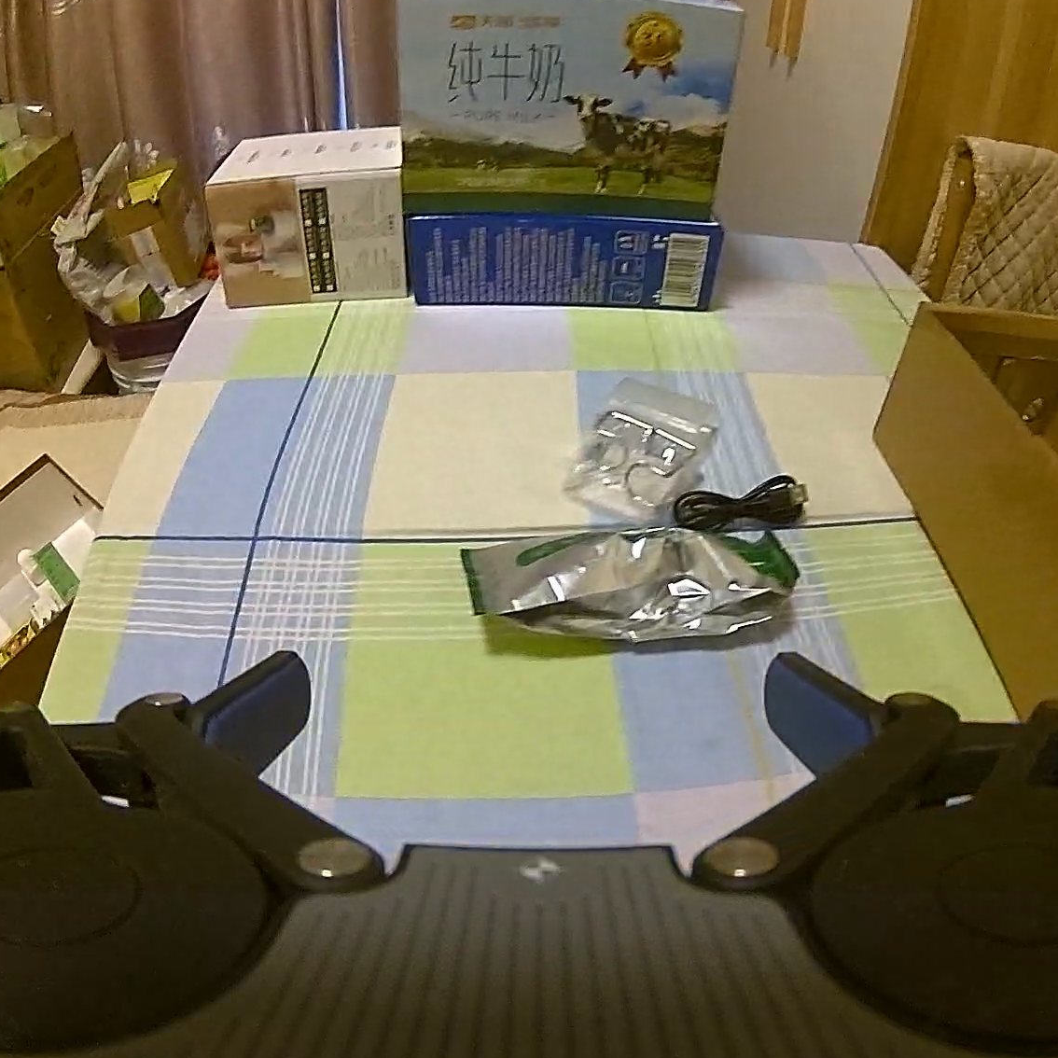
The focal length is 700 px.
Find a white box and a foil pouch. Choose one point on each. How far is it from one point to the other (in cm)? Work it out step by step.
White box: at (307, 212), depth ≈ 55.0 cm
Foil pouch: at (639, 587), depth ≈ 37.4 cm
Gap in the image plane ≈ 39.1 cm
Depth gap = 55.0 − 37.4 = 17.6 cm
Total distance = √(gap in the image plane² + depth gap²) = √(39.1² + 17.6²) = 42.9 cm
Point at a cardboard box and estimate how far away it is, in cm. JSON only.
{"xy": [1023, 507], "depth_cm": 33.6}
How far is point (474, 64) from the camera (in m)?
0.465
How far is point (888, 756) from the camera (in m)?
0.077
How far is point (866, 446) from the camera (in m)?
0.510
